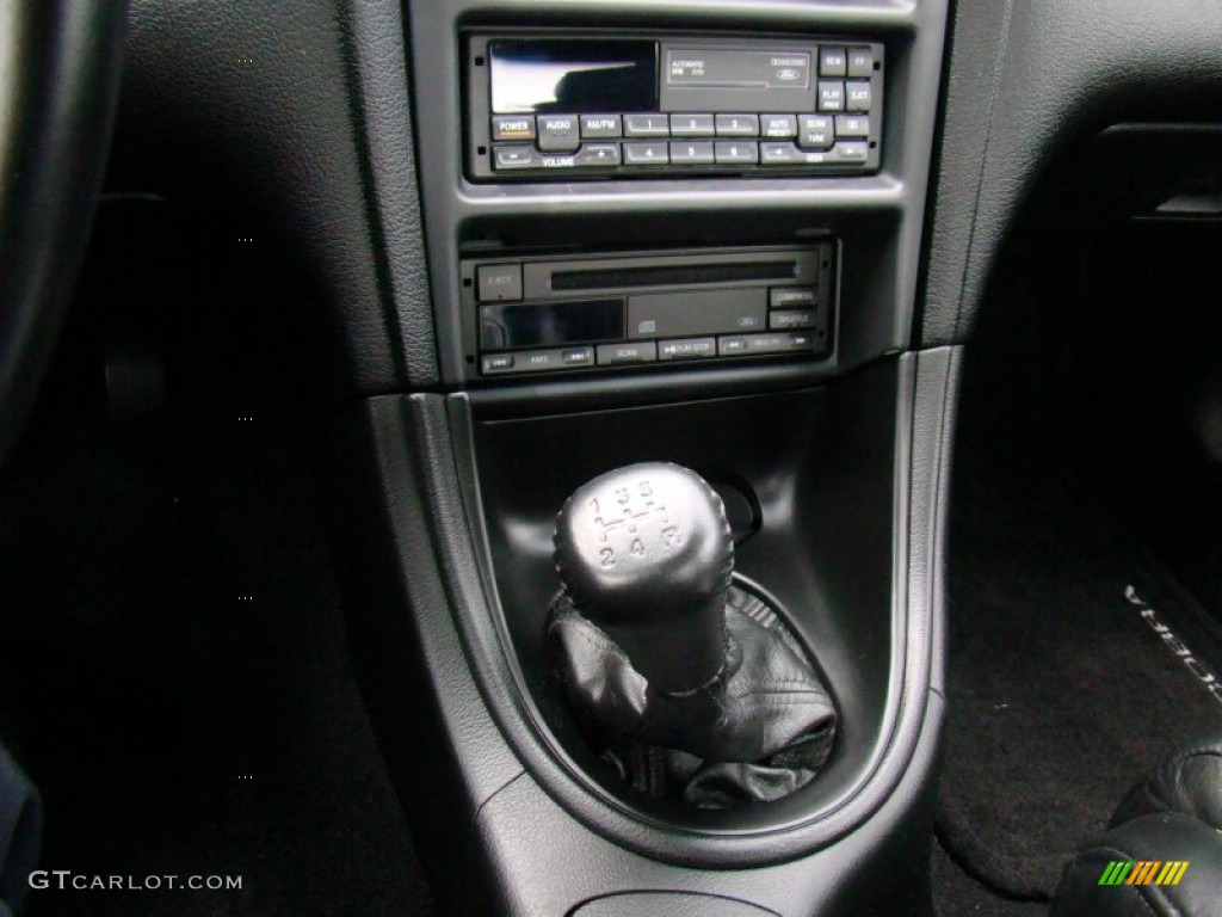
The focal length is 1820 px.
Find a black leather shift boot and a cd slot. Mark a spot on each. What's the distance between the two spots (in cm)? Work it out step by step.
Black leather shift boot: at (704, 721), depth ≈ 78.7 cm
Cd slot: at (671, 275), depth ≈ 86.7 cm
Offset in the image plane ≈ 20.1 cm
Depth offset = 86.7 − 78.7 = 8.0 cm
Total distance = √(offset in the image plane² + depth offset²) = √(20.1² + 8.0²) = 21.6 cm
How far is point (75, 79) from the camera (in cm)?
57.5
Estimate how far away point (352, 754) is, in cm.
108.4
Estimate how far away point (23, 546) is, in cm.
107.8
